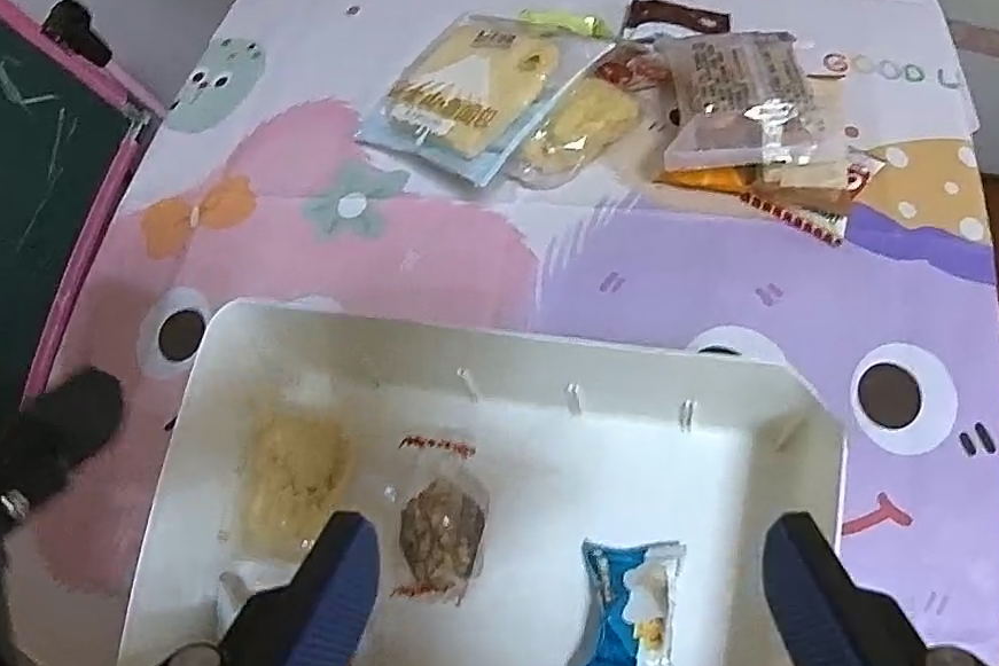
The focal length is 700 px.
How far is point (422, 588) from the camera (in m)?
0.353
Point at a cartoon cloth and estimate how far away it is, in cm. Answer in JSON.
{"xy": [454, 250], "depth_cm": 44.2}
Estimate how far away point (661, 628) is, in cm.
31.8
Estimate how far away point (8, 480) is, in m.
0.095
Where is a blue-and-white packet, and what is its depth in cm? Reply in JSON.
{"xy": [626, 617], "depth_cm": 32.0}
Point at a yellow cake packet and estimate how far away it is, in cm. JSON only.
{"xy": [294, 468], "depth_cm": 36.0}
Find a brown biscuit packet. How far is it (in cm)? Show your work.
Pixel: (439, 525)
Edge pixels: (398, 514), (485, 521)
Apparent size = √((485 - 398)² + (521 - 514)²) = 87 px
True size ≈ 4.7 cm
Distance from the camera = focal length · true size / apparent size = 700 · 4.7 / 87 = 37.8 cm
